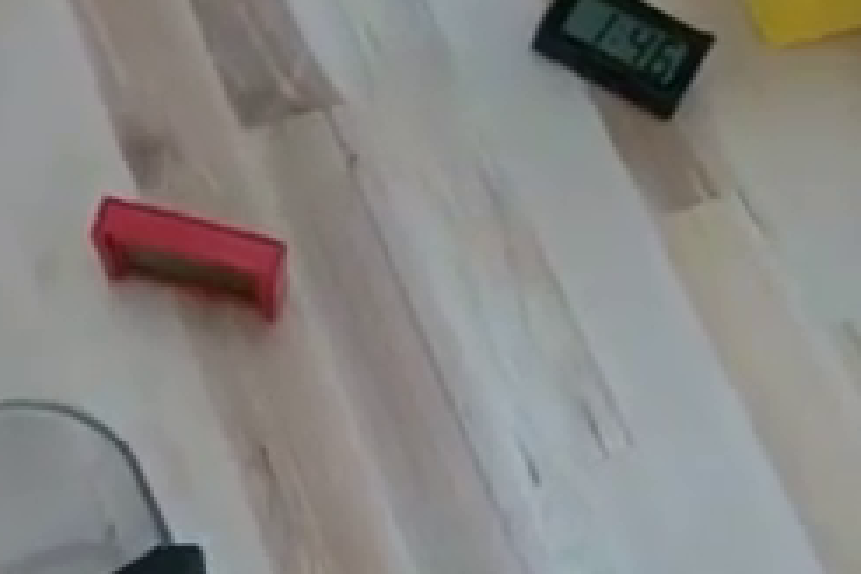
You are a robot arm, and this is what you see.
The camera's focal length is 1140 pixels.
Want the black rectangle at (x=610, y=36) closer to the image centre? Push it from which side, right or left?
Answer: right
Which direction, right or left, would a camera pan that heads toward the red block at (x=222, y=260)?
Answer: left
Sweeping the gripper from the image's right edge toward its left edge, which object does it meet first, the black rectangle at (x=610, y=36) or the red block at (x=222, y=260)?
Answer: the black rectangle
